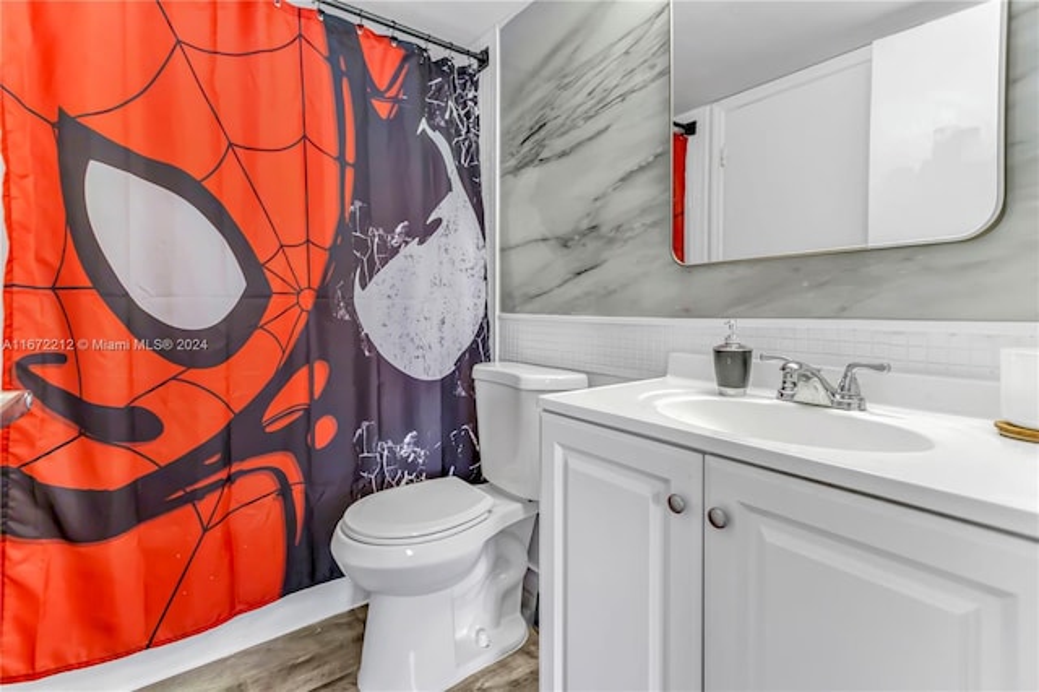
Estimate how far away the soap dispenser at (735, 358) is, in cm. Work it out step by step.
Endpoints: (732, 319), (732, 396)
Actual size ≈ 16.2 cm
Apparent size = 396 - 319 = 77 px
Focal length ≈ 490 px
Depth = focal length · actual size / apparent size = 490 · 16.2 / 77 = 103.1 cm
